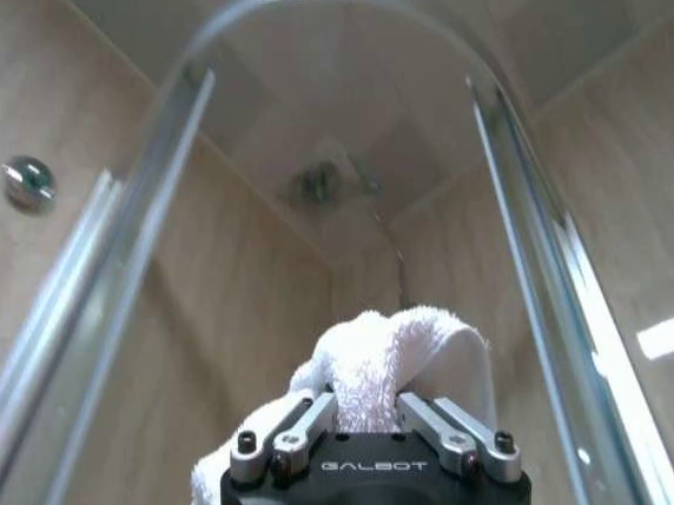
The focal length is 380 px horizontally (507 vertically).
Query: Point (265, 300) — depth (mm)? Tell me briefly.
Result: Close to 1337 millimetres.
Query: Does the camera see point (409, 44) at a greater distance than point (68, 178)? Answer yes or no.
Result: yes
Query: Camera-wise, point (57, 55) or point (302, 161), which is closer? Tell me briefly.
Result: Should be point (57, 55).
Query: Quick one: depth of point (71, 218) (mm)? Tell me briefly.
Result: Maybe 930 millimetres.
